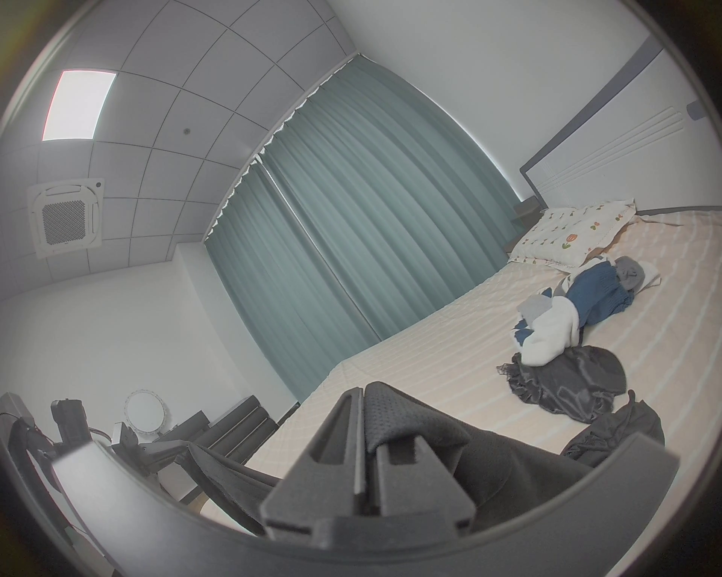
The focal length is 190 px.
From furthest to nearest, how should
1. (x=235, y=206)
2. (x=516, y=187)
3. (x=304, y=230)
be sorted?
(x=235, y=206) → (x=304, y=230) → (x=516, y=187)

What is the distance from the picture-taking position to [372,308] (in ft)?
5.959

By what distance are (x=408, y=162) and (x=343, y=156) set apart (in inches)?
24.23

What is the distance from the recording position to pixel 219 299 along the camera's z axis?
2374 mm

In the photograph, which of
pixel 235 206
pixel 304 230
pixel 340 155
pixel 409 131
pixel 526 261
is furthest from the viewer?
pixel 235 206

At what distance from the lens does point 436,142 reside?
133.3 cm

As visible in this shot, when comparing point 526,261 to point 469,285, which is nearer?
point 526,261

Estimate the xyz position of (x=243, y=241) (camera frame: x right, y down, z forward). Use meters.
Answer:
(-1.495, -0.600, 2.231)

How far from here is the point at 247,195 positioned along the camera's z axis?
2.087m

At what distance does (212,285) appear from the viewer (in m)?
2.381

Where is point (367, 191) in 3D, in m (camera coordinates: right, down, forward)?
(0.060, -0.858, 1.612)

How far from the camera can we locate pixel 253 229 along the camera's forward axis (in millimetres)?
2140

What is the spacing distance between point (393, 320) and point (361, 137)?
173.0cm

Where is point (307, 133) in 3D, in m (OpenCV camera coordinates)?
(-0.559, -1.631, 1.675)

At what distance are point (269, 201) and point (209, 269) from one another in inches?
58.51

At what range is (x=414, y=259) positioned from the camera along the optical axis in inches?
63.11

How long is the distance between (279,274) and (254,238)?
0.594 meters

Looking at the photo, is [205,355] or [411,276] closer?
[411,276]

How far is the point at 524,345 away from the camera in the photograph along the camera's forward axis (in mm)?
356

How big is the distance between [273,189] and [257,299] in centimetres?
136.2

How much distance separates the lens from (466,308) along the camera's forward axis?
0.967 m

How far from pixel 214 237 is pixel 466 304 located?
10.673 ft

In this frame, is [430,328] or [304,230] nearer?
[430,328]
